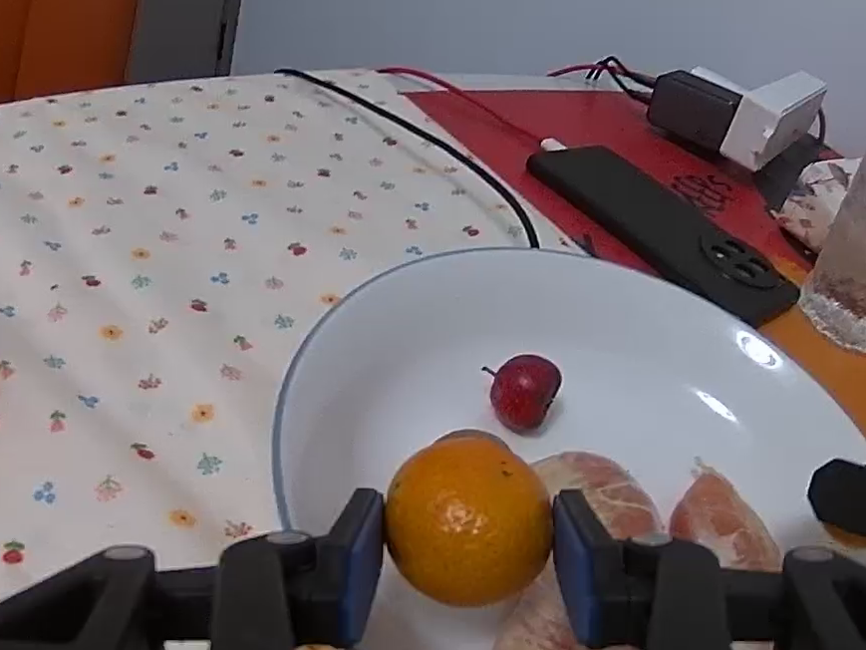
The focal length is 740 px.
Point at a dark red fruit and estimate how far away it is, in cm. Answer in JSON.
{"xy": [528, 382], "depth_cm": 24.5}
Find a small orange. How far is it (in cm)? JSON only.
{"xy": [467, 521], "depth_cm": 13.8}
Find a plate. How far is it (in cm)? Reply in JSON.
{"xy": [672, 387], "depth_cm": 28.2}
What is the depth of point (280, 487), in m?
0.171
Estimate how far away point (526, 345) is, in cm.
27.5
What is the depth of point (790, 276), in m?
0.436
